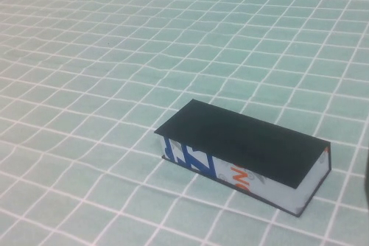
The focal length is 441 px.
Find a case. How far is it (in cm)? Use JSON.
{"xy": [243, 153], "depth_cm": 42.3}
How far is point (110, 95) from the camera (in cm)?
61.1
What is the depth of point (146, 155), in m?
0.50
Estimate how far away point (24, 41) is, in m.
0.80
